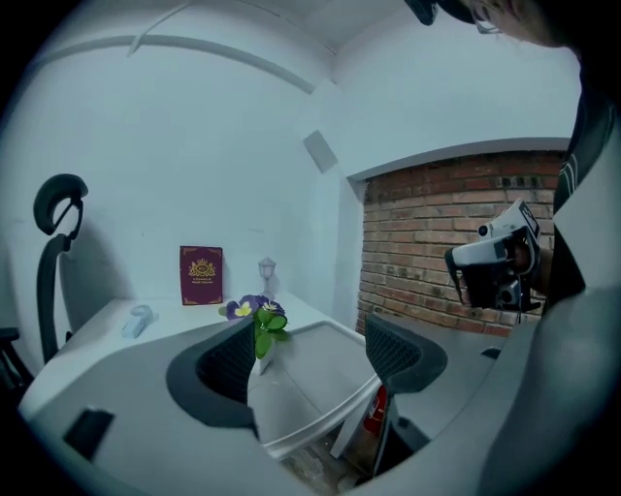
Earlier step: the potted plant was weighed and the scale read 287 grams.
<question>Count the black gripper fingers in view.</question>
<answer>There are two black gripper fingers in view.</answer>
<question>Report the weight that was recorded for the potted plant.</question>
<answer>The potted plant weighed 287 grams.</answer>
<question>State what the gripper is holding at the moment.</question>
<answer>The gripper is not holding anything.</answer>
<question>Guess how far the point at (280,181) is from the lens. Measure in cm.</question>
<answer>approximately 68.4 cm</answer>
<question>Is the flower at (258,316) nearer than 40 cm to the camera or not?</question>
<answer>yes</answer>
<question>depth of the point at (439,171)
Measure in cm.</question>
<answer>approximately 49.0 cm</answer>
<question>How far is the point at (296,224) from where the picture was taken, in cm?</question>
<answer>approximately 74.7 cm</answer>
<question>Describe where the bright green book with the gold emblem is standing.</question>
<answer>The book is dark red, not green; it stands on the white table against the wall.</answer>
